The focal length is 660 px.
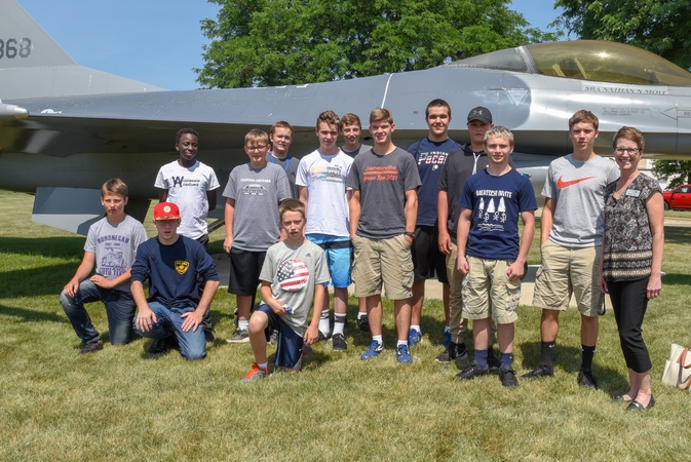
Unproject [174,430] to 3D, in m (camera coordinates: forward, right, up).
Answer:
(4.01, -1.00, -1.17)

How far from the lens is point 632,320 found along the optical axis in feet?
13.7

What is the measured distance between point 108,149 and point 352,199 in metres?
6.29

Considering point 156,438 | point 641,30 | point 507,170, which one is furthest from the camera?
point 641,30

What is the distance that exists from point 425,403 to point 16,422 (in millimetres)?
2527

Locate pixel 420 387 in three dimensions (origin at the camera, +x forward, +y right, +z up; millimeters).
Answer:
(4673, 534, -1100)

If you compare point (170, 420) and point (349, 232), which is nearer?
point (170, 420)

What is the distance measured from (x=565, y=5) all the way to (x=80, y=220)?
1542 cm

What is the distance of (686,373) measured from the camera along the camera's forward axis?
15.0ft

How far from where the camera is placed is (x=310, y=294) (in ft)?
16.6

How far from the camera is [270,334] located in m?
5.97

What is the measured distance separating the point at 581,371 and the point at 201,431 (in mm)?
2689

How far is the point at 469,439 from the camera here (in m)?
3.80

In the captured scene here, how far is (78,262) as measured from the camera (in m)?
11.6

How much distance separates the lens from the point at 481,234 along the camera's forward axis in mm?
4723

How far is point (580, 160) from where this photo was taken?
4597 mm

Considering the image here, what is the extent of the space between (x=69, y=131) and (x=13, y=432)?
6.31 meters

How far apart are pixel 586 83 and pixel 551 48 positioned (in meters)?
0.72

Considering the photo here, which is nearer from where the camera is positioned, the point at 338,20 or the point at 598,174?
the point at 598,174

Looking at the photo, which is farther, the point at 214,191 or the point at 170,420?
the point at 214,191

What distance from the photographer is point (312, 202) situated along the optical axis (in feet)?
18.8

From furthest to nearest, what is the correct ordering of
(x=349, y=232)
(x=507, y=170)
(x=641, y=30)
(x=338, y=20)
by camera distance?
1. (x=338, y=20)
2. (x=641, y=30)
3. (x=349, y=232)
4. (x=507, y=170)

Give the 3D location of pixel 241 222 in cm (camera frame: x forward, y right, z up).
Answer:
(581, -90, 8)
